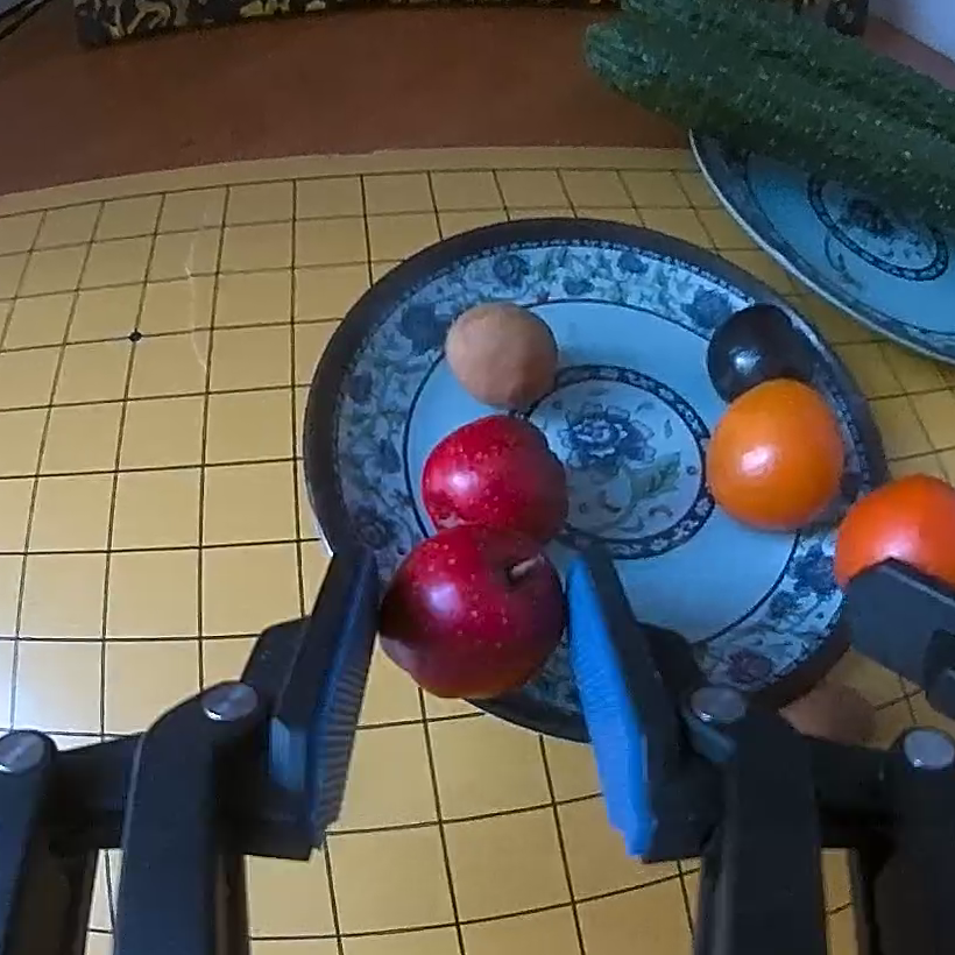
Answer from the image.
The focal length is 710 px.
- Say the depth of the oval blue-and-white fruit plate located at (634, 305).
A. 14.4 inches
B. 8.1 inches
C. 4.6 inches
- B. 8.1 inches
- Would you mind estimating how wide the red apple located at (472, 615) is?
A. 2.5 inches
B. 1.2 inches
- B. 1.2 inches
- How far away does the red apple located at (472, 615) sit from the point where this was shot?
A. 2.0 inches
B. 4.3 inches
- B. 4.3 inches
